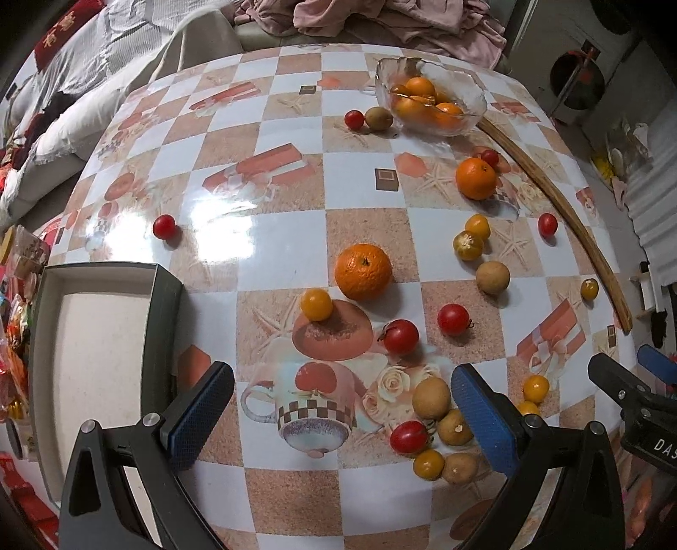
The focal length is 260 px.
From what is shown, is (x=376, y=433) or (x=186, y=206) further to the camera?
(x=186, y=206)

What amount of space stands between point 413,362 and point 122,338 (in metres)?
0.230

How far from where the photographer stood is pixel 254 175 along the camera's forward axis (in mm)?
207

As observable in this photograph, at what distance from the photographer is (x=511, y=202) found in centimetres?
20.9

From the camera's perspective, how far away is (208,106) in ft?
0.803

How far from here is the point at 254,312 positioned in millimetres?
173

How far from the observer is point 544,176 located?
21.3cm

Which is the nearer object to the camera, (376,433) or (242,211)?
(376,433)

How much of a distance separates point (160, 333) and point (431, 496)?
0.222 m

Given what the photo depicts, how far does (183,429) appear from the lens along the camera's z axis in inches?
2.46

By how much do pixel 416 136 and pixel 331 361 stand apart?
9.06 inches

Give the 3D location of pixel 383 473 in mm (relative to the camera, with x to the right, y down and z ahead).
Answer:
(28, 125, 143)

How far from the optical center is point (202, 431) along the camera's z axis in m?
0.074

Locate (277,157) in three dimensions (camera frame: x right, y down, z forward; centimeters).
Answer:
(-5.8, -12.1, 21.4)

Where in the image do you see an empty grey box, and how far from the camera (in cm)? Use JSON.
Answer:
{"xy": [163, 305], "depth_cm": 14.9}

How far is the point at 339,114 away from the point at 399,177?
10.6 cm

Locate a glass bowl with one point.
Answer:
(472, 86)

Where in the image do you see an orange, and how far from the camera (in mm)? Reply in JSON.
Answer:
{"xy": [363, 272], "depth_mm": 152}

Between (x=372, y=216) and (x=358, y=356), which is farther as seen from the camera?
(x=372, y=216)

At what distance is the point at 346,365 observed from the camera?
0.540 ft
